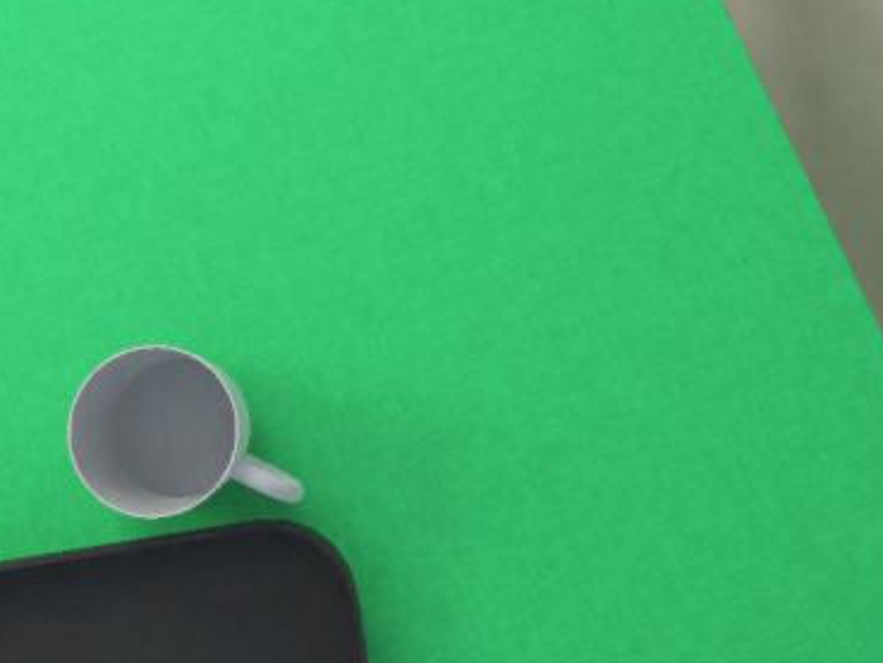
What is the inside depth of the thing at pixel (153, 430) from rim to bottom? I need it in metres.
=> 0.079
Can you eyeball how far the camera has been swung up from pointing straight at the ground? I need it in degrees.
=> 6
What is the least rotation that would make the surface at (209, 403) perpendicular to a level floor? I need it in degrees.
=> 90
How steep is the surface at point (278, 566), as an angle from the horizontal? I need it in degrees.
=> 0
